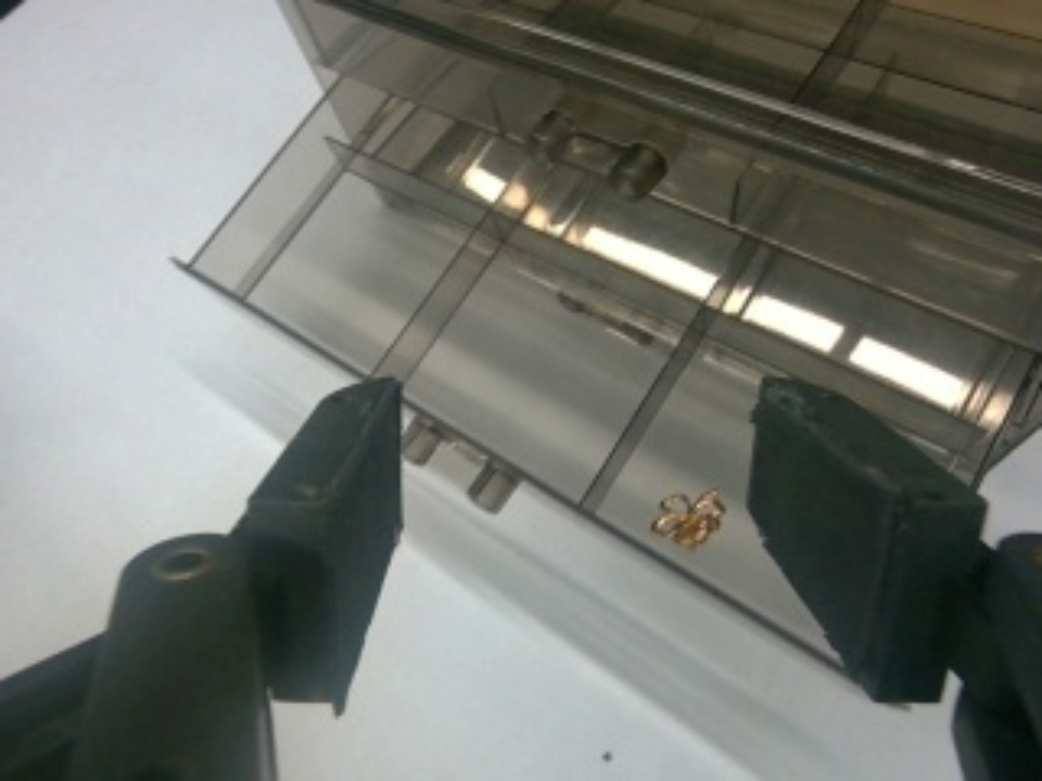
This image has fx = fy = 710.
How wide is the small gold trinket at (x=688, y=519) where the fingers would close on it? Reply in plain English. 17 mm or so.
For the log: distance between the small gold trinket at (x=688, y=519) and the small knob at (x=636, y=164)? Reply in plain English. Around 89 mm.
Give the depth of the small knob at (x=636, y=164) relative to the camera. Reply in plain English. The small knob at (x=636, y=164) sits about 167 mm away.
